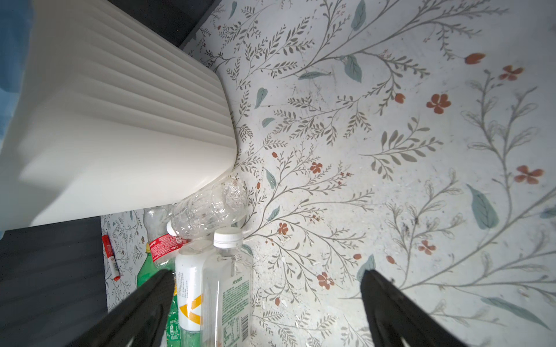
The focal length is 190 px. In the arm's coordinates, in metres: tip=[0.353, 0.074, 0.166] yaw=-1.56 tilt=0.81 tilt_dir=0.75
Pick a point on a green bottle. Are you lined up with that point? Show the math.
Green bottle: pixel (170, 331)
Going straight down, the gripper lands at: (343, 228)
Offset right in the image ~ -0.290 m
Offset up in the image ~ -0.189 m
Image right, in the arm's axes = (cos(yaw), sin(yaw)) = (cos(-1.56), sin(-1.56)) = (0.011, -1.000)
Image up, in the arm's axes = (-sin(yaw), cos(yaw)) = (1.000, 0.011)
Move = offset right * image right + offset up * image up = -0.290 * (0.011, -1.000) + (-0.189) * (1.000, 0.011) = (-0.192, 0.288) m
New position = tip + move = (0.353, 0.074) + (-0.192, 0.288) = (0.161, 0.362) m
Length of the move = sqrt((-0.192)**2 + 0.288**2) = 0.346 m
Lined up (within 0.02 m)? 0.346 >= 0.02, so no
